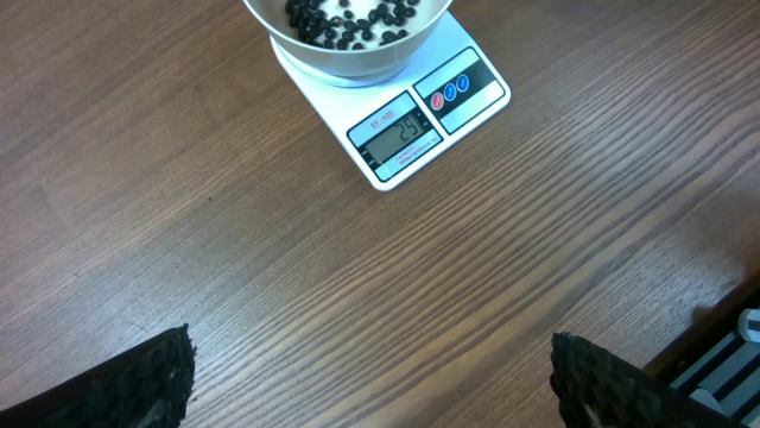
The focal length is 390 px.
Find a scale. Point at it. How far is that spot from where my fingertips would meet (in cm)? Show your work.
Where the fingertips would meet: at (378, 351), depth ≈ 9.5 cm
Scale: at (399, 114), depth ≈ 33.3 cm
Forward = object depth - fingertip depth = 33.3 - 9.5 = 23.8 cm
Right of the fingertips ≈ 1.6 cm
Down from the fingertips ≈ -12.0 cm
Distance = √(forward² + right² + down²) = √(23.8² + 1.6² + (-12.0)²) = 26.7 cm
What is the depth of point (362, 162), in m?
0.328
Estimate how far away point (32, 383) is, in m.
0.312
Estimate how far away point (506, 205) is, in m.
0.342
